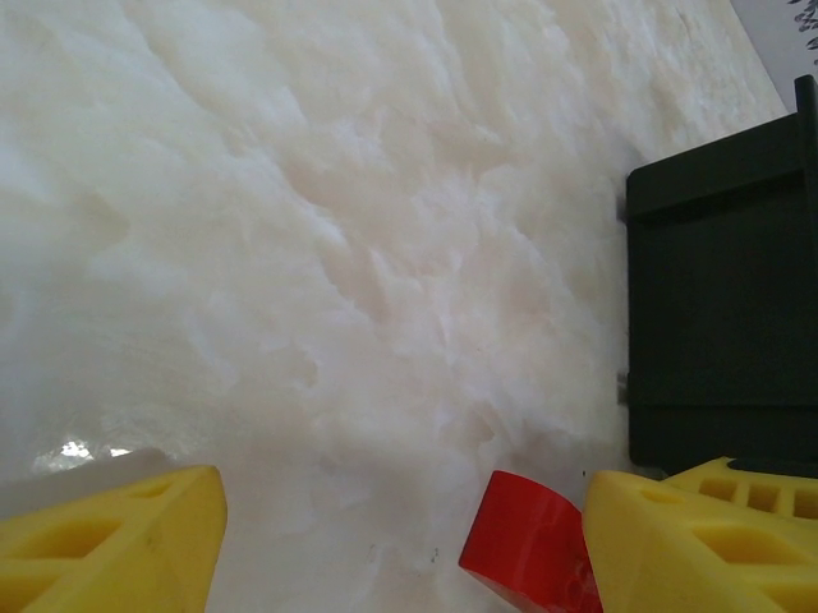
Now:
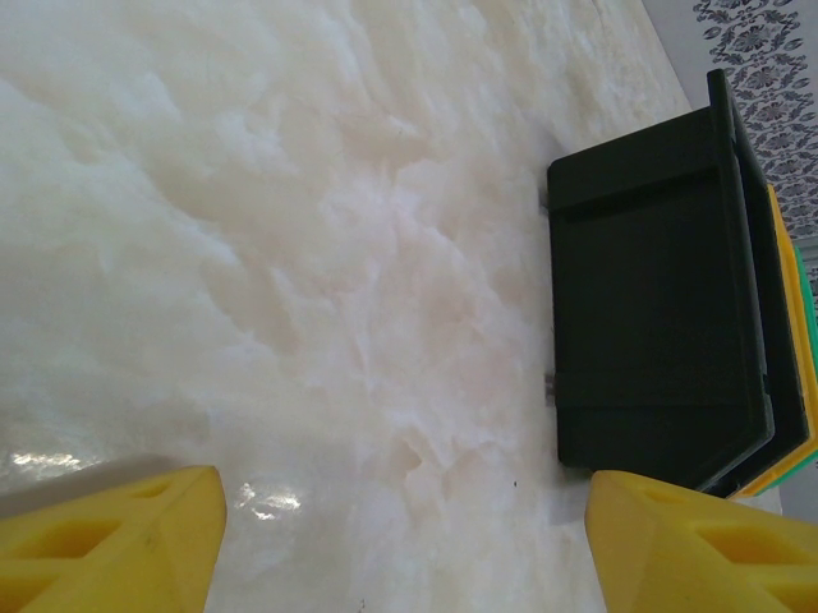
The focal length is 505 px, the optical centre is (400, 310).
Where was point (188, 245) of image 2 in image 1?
[307, 225]
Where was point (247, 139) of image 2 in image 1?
[355, 142]
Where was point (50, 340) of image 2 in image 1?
[206, 290]
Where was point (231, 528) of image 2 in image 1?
[330, 461]
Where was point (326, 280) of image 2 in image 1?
[416, 264]
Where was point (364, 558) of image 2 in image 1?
[439, 512]
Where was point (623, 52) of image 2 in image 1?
[713, 66]
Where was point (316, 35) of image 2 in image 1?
[414, 55]
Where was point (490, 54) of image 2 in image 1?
[572, 69]
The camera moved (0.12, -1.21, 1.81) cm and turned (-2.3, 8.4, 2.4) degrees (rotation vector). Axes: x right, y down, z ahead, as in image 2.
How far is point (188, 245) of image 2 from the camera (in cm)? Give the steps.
In image 1: (307, 225)
Lens distortion: small
Corrected for the turn = (307, 225) rotated by (2.3, -8.4, -2.4) degrees = (223, 206)
Parallax in y = 206 - 245 = -39 px
Pixels from centre = 206 - 310 = -104 px
Depth = (focal length * move down - pixels from centre * move ahead) / parallax = (505 * (-1.21) - (-104) * 1.81) / (-39) = (-611.05 - (-188.24)) / (-39) = -422.81 / (-39) = 10.8 cm
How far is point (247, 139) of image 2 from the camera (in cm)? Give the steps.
In image 1: (355, 142)
Lens distortion: small
Corrected for the turn = (355, 142) rotated by (2.3, -8.4, -2.4) degrees = (270, 118)
Parallax in x = 270 - 247 = 23 px
Pixels from centre = 270 - 400 = -130 px
Depth = (focal length * move right - pixels from centre * move ahead) / parallax = (505 * 0.12 - (-130) * 1.81) / 23 = (60.6 - (-235.3)) / 23 = 295.9 / 23 = 12.9 cm
